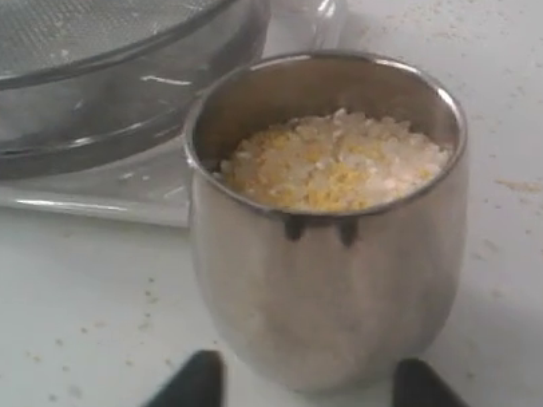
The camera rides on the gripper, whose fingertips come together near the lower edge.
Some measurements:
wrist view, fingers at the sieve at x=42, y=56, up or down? The gripper, to aim squarely at the sieve at x=42, y=56, must move in the image up.
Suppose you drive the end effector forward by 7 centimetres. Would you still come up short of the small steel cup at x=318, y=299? No.
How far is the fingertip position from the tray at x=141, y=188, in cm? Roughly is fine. The straight-line distance between the gripper tips and the tray at x=141, y=188 is 16 centimetres.
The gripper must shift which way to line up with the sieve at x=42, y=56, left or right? Horizontally, the sieve at x=42, y=56 is offset from the gripper to the left.
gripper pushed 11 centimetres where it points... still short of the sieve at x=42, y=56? Yes.
